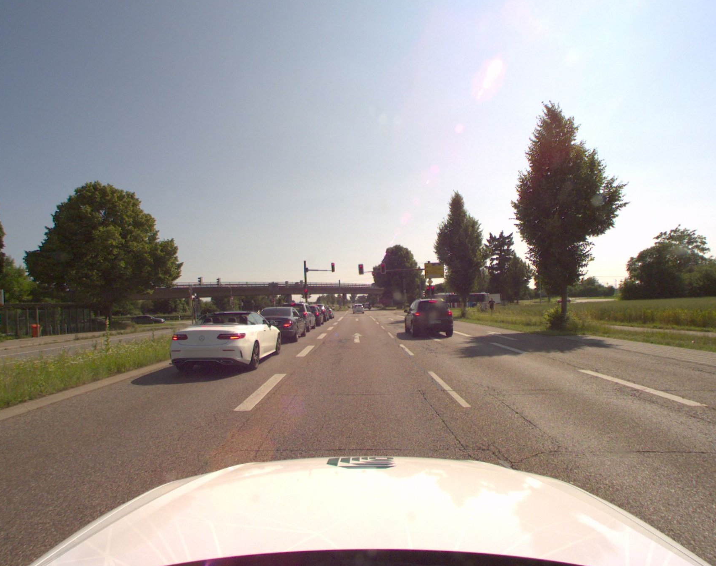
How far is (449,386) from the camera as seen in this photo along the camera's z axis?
716 cm

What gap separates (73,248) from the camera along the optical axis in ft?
119

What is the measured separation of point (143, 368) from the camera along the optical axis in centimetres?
931

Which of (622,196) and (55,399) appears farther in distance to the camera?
(622,196)

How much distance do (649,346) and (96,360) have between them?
51.8ft

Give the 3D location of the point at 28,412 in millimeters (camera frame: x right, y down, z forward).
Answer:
(-4749, 1850, 5757)

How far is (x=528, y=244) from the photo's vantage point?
69.6 feet

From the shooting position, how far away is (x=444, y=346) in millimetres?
13954

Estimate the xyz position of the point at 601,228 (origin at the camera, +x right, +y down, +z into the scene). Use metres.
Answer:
(11.71, -2.55, 19.85)

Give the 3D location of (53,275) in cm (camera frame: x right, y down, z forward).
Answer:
(-2607, -56, 3473)

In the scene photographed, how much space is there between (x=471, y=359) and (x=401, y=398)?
16.0ft

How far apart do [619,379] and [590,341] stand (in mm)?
8063

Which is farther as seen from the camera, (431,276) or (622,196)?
(431,276)

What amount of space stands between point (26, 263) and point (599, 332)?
44821mm

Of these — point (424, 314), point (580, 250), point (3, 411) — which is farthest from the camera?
point (580, 250)

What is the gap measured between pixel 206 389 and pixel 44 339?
2771cm

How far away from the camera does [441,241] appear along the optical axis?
39.4 metres

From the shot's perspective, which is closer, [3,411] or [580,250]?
[3,411]

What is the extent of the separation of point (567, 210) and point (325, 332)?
532 inches

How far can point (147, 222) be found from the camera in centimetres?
4216

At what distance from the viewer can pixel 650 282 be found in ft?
199

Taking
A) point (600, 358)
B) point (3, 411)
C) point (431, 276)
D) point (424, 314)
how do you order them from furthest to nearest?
point (431, 276)
point (424, 314)
point (600, 358)
point (3, 411)

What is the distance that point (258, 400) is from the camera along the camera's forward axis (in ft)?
20.7
